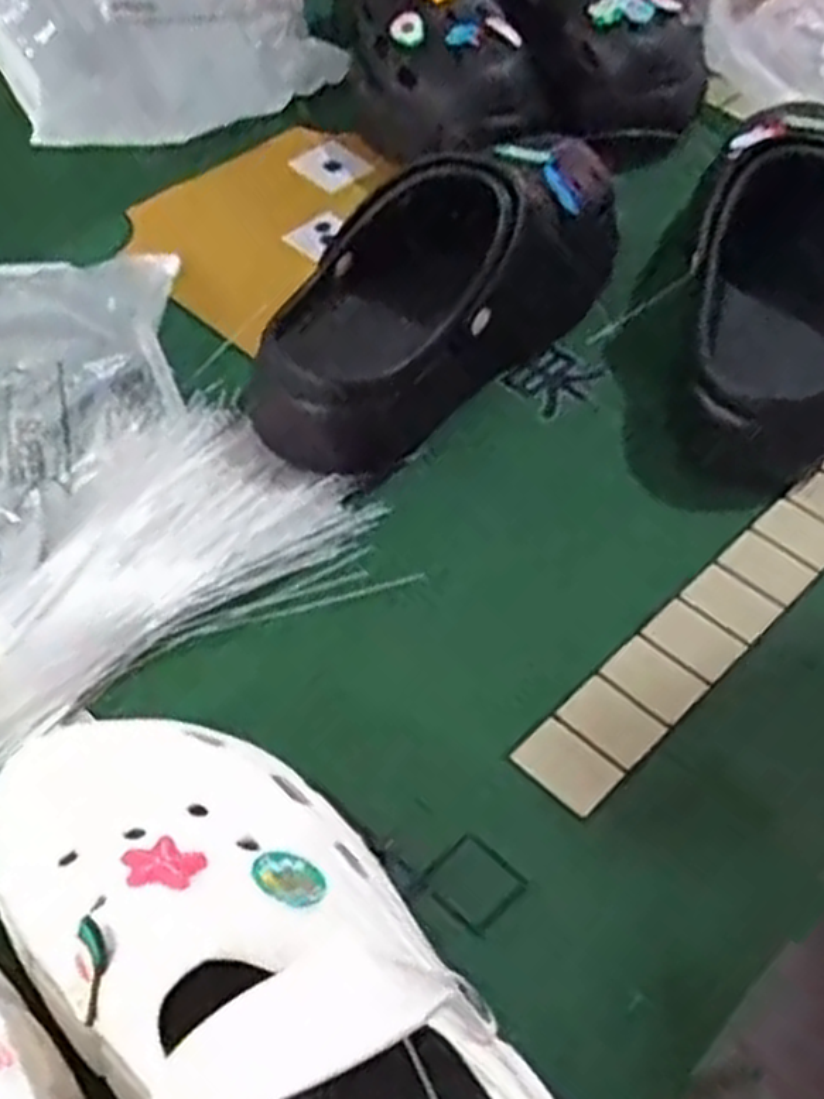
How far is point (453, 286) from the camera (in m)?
0.53
